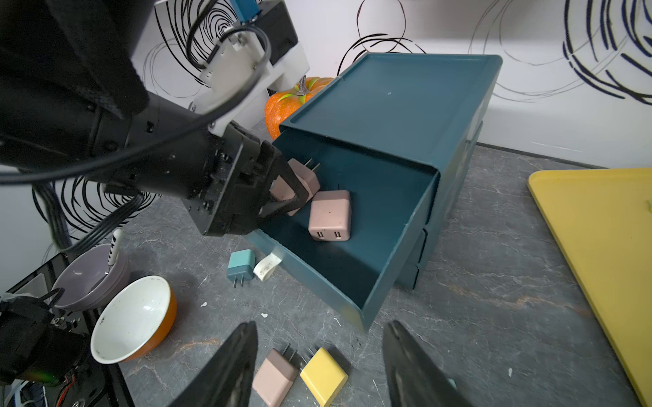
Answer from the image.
[request] Report the depth value at the spotted handle seen at <114, 246>. Answer in centimeters.
[reply] 37.9 cm
[request] Estimate depth: the purple bowl seen at <88, 278>. Answer in centimeters.
[reply] 43.6 cm
[request] How far into the scene is pixel <84, 259>, counting from the camera (centimeters)?
[reply] 44.0 cm
[request] So which is further, pixel <421, 51> or pixel <251, 40>?
[reply] pixel <421, 51>
[request] Is pixel <373, 60> less than 70 cm out from the lens? Answer yes or no.
[reply] yes
[request] Report the depth difference of pixel <367, 373> with respect to pixel <427, 393>. Answer in centimeters.
[reply] 22.8 cm
[request] How far into the scene is pixel <369, 373>, counting from the camera (centimeters)?
[reply] 28.8 cm
